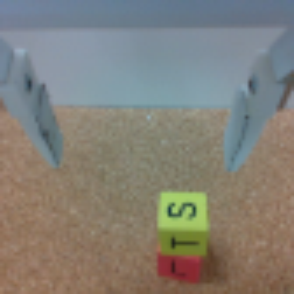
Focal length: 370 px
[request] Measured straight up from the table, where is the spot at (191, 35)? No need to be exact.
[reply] 24 mm
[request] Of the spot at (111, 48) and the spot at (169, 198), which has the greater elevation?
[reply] the spot at (169, 198)
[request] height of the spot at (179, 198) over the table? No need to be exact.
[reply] 71 mm
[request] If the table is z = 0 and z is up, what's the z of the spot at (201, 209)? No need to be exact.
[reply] 71 mm
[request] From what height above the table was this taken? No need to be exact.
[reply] 300 mm
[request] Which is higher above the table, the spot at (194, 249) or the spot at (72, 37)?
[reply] the spot at (194, 249)
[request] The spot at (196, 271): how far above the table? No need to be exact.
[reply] 19 mm
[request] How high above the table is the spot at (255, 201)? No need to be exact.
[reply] 0 mm
